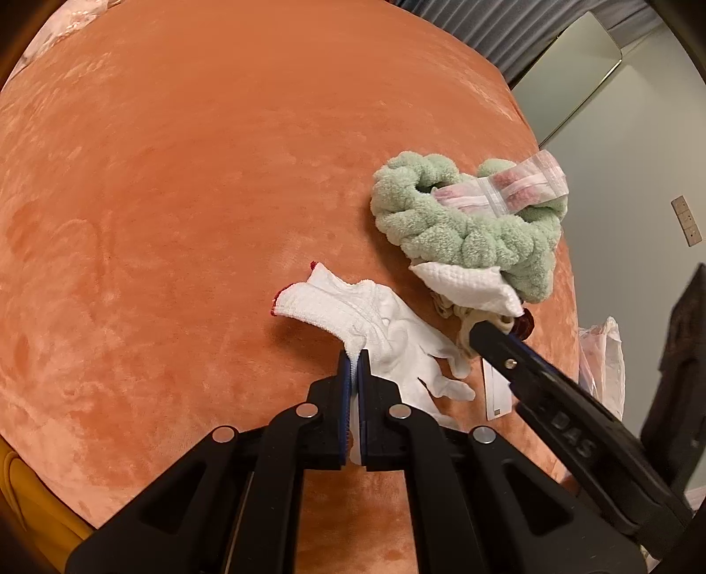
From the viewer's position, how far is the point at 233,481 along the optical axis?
55 millimetres

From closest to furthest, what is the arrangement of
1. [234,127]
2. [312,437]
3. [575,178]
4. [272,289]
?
1. [312,437]
2. [272,289]
3. [234,127]
4. [575,178]

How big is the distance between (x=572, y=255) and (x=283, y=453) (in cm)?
160.3

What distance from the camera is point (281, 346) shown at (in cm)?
15.7

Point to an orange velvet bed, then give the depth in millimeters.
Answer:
(177,199), 159 millimeters

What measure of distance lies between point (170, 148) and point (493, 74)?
3.695ft

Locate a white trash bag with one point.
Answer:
(605, 362)

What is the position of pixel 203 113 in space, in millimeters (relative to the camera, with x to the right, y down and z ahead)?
(-143, -164, 190)

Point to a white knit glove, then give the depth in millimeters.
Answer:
[375, 322], 149 millimeters

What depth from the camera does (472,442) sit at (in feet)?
0.211

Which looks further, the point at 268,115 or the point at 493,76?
the point at 493,76

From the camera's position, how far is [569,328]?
30.5cm

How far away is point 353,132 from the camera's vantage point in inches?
9.78

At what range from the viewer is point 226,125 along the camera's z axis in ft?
0.641

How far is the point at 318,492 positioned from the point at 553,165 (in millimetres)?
285

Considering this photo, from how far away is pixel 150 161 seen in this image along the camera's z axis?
0.157m

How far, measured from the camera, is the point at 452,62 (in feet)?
1.765

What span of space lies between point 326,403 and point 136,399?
0.120 m

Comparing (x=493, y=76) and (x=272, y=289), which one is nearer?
(x=272, y=289)

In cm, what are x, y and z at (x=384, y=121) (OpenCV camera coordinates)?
(3.6, -19.5, 27.8)
